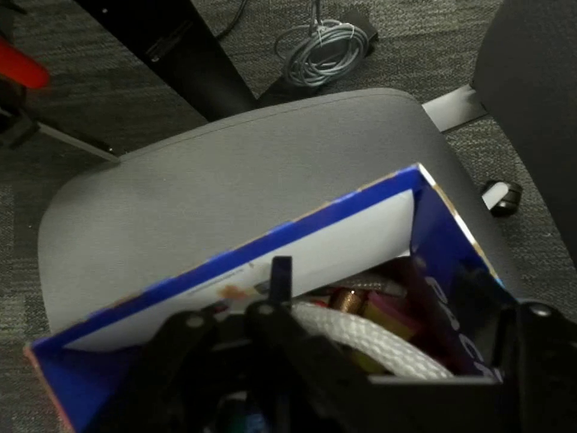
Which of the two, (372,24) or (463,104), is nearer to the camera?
(463,104)

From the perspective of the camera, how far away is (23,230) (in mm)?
971

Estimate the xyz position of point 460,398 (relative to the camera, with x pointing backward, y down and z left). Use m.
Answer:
(-0.084, 0.035, -0.033)

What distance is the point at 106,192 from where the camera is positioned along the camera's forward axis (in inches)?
16.04

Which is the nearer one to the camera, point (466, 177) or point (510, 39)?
point (510, 39)

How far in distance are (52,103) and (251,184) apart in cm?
82.6

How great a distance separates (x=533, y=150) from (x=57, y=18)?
1.081m

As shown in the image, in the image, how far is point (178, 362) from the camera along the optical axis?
9.5 cm

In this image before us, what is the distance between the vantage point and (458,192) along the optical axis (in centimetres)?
38.3

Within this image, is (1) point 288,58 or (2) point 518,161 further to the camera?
(2) point 518,161

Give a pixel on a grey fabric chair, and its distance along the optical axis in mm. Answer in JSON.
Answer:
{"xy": [244, 181], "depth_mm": 390}

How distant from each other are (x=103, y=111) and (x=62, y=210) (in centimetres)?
64.1

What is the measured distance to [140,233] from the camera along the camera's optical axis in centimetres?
40.2

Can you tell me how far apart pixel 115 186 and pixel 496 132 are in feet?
2.367

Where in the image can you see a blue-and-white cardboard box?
[292,234]

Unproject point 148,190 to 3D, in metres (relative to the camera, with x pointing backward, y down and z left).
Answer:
(-0.401, -0.023, 0.127)

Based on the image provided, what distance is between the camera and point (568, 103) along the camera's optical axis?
243 mm

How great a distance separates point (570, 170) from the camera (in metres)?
0.276

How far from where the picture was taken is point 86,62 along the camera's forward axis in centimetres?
100.2

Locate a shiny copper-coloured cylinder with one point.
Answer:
(349, 300)
